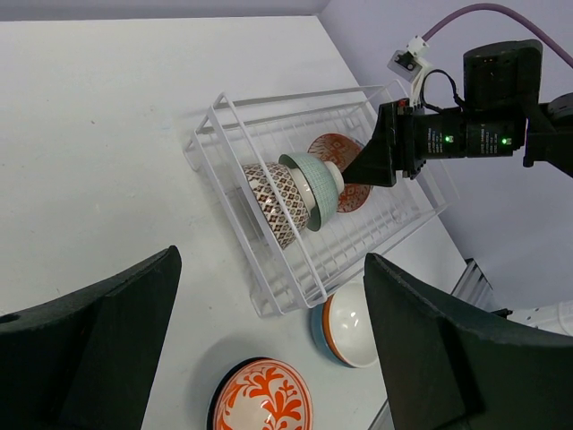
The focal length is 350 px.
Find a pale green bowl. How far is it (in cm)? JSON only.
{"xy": [315, 170], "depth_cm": 43.1}
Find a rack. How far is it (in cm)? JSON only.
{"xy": [279, 118], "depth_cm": 62.0}
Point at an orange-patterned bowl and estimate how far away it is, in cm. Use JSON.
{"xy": [263, 394], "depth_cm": 40.4}
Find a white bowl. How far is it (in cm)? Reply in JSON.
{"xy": [346, 326], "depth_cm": 53.0}
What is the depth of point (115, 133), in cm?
43.9
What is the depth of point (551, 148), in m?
0.334
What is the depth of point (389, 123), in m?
0.407
